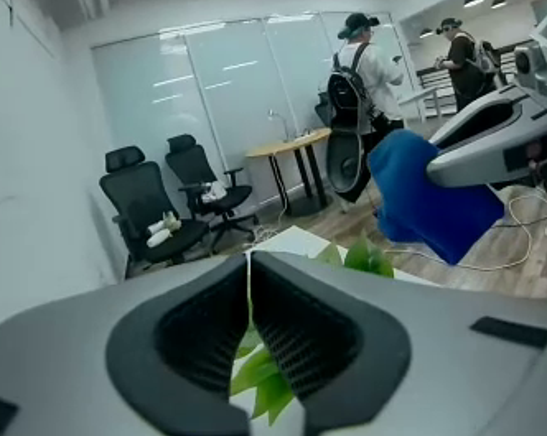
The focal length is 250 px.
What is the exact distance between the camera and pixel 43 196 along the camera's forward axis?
98.4 cm

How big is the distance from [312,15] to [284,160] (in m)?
2.24

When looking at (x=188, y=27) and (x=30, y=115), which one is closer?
(x=30, y=115)

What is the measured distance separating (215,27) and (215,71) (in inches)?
22.81

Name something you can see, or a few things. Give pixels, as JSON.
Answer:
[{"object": "leaf", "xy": [257, 371]}]

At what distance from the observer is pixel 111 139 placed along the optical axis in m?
2.14

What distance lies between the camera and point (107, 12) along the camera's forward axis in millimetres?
1659

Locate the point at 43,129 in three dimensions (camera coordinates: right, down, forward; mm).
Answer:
(-1392, -437, 1077)

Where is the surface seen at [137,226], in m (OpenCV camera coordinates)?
(-1.052, 0.111, 1.833)

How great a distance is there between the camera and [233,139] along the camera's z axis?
2.79 m

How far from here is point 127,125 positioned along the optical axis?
219.2 cm

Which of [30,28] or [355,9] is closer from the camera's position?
[30,28]

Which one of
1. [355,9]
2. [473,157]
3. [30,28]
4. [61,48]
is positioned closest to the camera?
[473,157]

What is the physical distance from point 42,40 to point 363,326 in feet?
7.72

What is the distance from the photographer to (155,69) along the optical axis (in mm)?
2146

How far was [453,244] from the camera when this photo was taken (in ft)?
0.69

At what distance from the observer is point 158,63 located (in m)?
2.14

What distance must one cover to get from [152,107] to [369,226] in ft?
7.98
